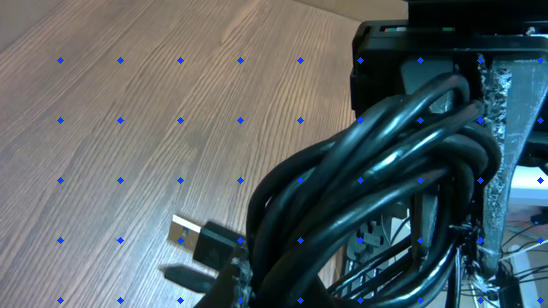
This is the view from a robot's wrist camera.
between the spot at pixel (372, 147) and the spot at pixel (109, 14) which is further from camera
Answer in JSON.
{"result": "spot at pixel (109, 14)"}
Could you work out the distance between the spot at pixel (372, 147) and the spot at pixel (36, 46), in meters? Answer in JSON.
{"result_m": 0.748}
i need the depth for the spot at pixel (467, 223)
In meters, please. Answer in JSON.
{"result_m": 0.102}
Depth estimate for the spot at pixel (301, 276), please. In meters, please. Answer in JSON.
{"result_m": 0.066}
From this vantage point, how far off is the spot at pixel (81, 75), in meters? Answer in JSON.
{"result_m": 0.552}
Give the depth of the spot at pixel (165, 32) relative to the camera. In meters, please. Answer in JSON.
{"result_m": 0.649}
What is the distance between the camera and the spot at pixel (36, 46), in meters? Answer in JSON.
{"result_m": 0.570}
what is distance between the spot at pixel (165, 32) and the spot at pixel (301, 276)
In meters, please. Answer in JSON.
{"result_m": 0.713}
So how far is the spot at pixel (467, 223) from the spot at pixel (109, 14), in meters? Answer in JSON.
{"result_m": 0.799}
